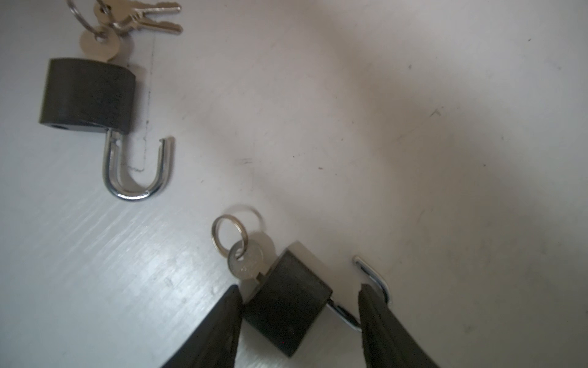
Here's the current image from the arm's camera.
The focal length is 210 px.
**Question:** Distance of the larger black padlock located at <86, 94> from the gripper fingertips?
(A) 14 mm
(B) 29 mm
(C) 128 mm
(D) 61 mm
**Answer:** C

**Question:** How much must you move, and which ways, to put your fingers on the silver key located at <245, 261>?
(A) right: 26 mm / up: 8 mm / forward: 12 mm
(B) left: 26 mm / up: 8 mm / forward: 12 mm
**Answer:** B

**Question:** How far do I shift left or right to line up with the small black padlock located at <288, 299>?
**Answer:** left: 5 mm

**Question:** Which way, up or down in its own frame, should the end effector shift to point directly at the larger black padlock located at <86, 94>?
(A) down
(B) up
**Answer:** B

